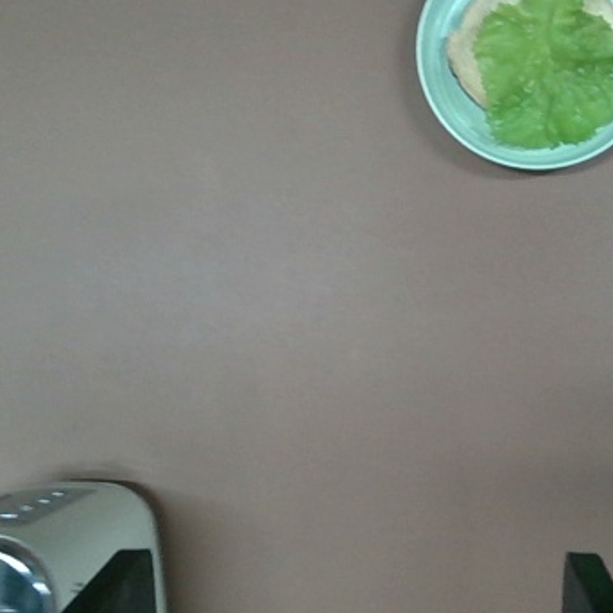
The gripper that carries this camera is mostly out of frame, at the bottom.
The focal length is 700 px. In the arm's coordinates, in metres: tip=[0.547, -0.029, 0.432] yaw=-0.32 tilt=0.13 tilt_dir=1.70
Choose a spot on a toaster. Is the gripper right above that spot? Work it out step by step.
Toaster: at (2, 578)
Going straight down, the gripper lands at: (419, 418)
Offset right in the picture ≈ -0.259 m
Offset up in the picture ≈ -0.081 m
Picture right, in the arm's axes = (cos(yaw), sin(yaw)) = (cos(-0.32), sin(-0.32)) = (0.949, -0.315)
Picture up, in the arm's axes = (-sin(yaw), cos(yaw)) = (0.315, 0.949)
Move = offset right · picture right + offset up · picture up = -0.259 · (0.949, -0.315) + (-0.081) · (0.315, 0.949) = (-0.271, 0.005) m
Target = tip + move = (0.547, -0.029) + (-0.271, 0.005) = (0.276, -0.024) m
Length of the move = √((-0.271)² + 0.005²) = 0.271 m
Lined up (within 0.02 m)? 0.271 ≥ 0.02, so no
